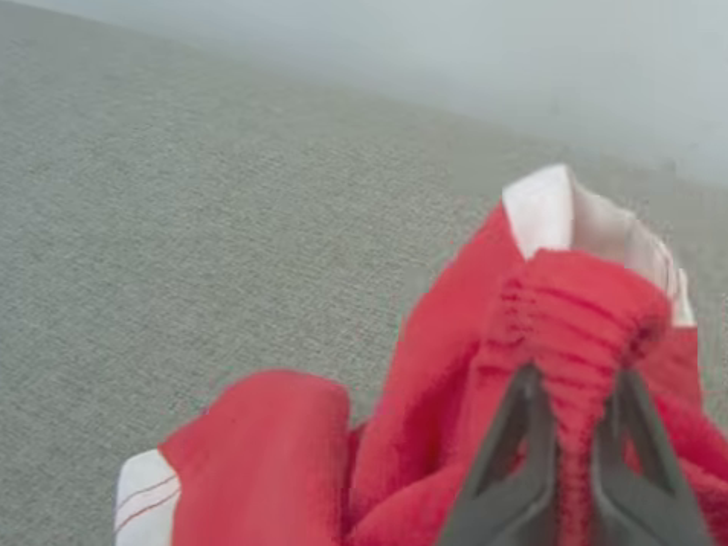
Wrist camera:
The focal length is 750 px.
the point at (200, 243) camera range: 12.3 in
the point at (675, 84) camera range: 17.4 in
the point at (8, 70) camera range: 18.3 in
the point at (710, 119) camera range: 17.3 in
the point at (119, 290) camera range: 11.7 in
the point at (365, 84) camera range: 23.6 in
